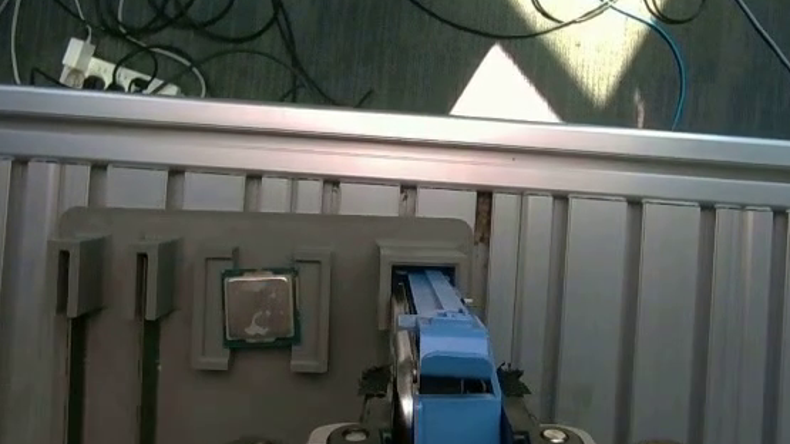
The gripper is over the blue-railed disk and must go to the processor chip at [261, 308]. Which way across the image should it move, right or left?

left

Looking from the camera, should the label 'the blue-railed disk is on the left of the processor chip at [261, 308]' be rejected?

yes

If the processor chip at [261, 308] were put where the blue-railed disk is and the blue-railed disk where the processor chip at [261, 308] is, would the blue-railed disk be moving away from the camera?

yes

